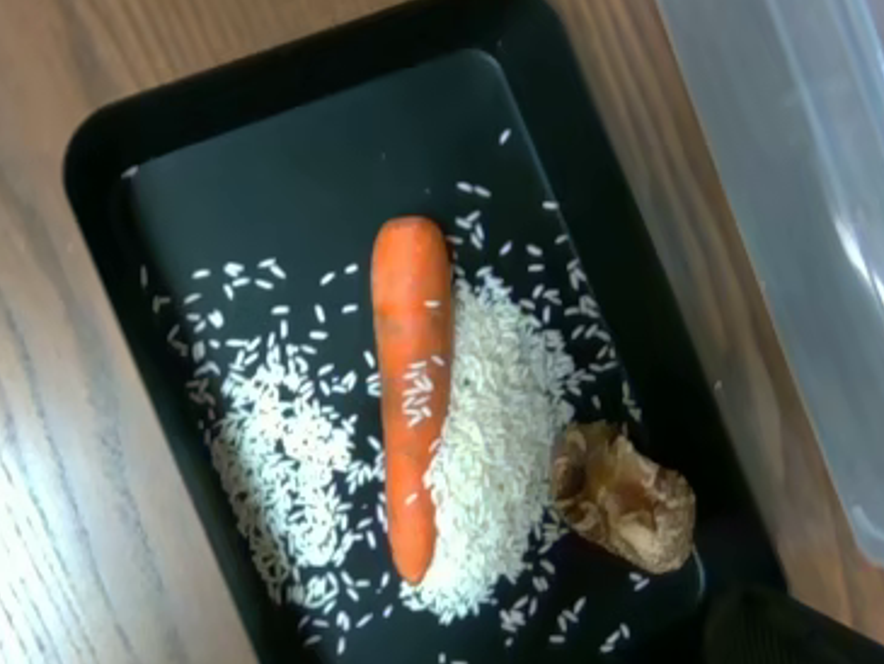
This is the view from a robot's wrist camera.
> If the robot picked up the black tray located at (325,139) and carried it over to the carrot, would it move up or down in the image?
Down.
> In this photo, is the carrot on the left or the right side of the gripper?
Right.
